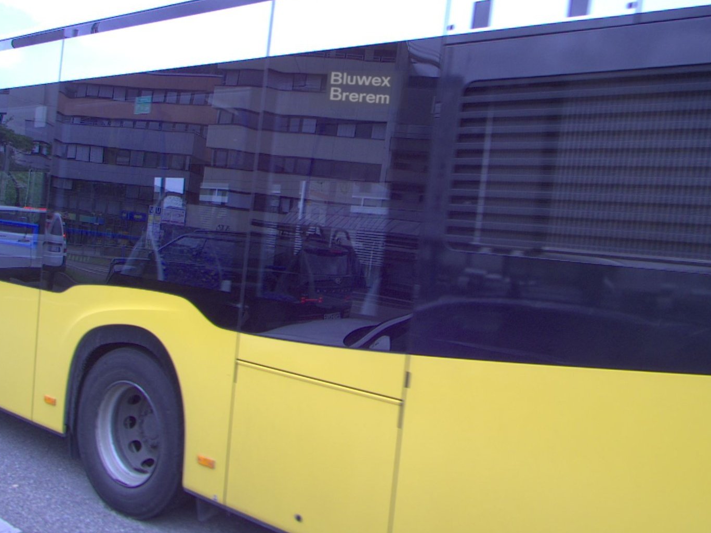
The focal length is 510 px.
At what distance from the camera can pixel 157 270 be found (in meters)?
3.17

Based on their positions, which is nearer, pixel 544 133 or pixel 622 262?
pixel 622 262

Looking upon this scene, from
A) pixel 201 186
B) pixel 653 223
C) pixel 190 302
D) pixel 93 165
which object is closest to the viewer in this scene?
pixel 653 223

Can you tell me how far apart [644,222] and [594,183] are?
0.69 ft

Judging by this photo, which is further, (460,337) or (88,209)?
(88,209)

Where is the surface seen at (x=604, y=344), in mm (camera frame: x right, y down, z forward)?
(830, 250, 1678)

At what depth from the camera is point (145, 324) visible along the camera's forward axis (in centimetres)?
281

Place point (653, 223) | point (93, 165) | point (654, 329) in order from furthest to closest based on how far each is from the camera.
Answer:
1. point (93, 165)
2. point (653, 223)
3. point (654, 329)

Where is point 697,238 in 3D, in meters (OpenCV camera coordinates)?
(1.13, -0.09, 1.66)

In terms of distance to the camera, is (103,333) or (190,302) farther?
(103,333)

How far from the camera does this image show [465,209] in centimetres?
211

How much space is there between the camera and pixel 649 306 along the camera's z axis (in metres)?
1.62

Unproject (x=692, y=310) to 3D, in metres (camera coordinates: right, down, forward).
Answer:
(1.05, 0.13, 1.56)

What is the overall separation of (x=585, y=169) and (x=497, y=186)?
33cm

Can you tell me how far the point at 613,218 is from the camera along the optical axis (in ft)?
5.77

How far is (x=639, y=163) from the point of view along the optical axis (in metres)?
1.78

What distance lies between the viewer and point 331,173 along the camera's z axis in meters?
5.04

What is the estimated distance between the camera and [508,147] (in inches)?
79.6

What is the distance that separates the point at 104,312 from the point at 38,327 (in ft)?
2.29

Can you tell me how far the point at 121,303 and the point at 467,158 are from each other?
2.07 m

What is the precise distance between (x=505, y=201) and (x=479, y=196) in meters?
0.14

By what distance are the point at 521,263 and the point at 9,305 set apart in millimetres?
3354

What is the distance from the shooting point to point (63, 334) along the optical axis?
321 cm
